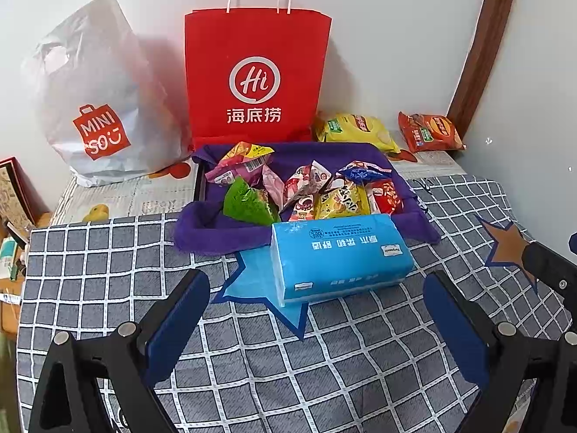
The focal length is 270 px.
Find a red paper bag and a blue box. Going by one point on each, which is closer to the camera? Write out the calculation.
Red paper bag: at (254, 63), depth ≈ 38.4 cm
Blue box: at (327, 259), depth ≈ 28.2 cm
Comparison: 28.2 < 38.4
Closer to the camera: blue box
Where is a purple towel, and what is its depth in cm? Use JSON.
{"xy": [203, 231], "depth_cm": 30.8}
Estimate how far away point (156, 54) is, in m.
0.389
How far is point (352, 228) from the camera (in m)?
0.317
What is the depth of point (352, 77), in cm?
56.4
